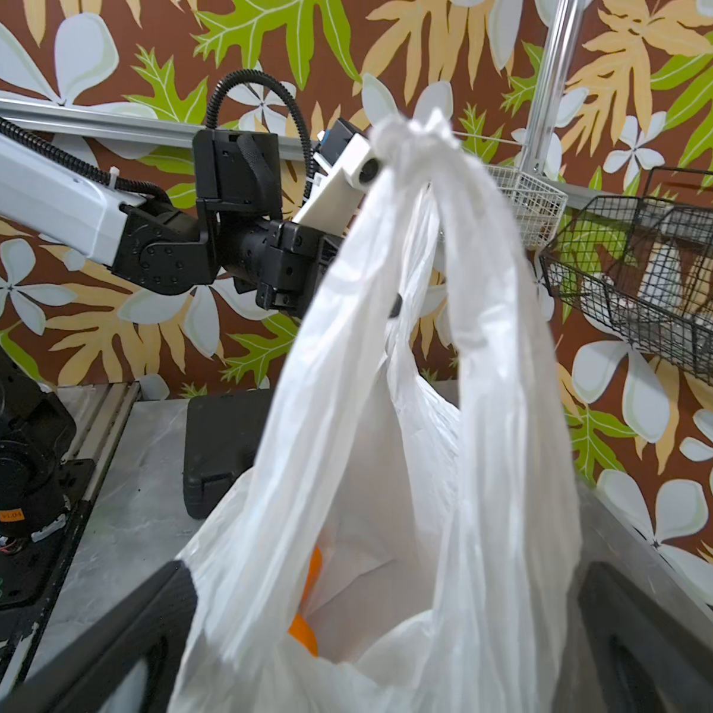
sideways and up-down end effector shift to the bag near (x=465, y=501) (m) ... 0.019 to the right, 0.014 up
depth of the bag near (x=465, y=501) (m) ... 0.098
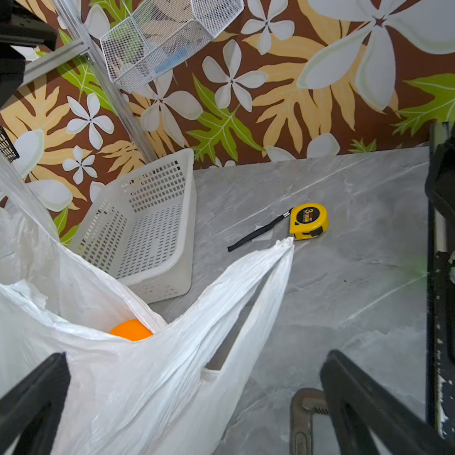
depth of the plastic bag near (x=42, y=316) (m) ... 0.238
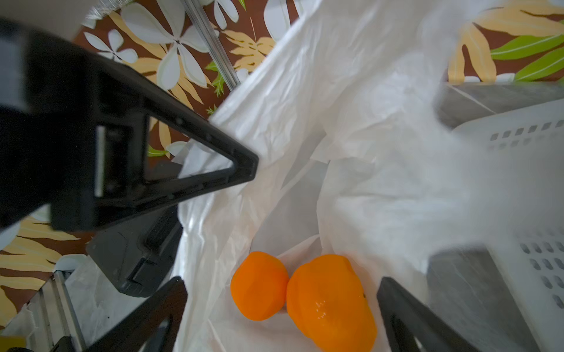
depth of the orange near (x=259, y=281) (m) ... 0.254
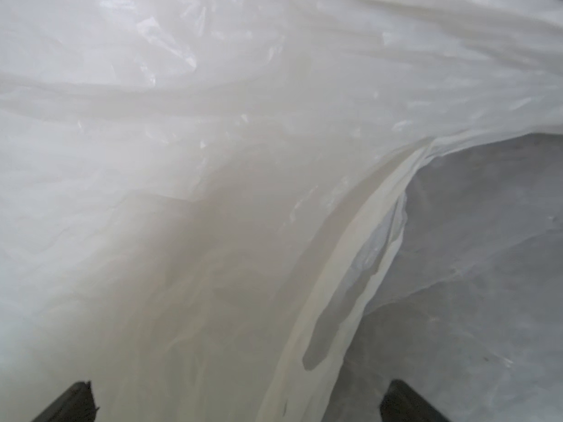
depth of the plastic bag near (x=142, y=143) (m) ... 0.187
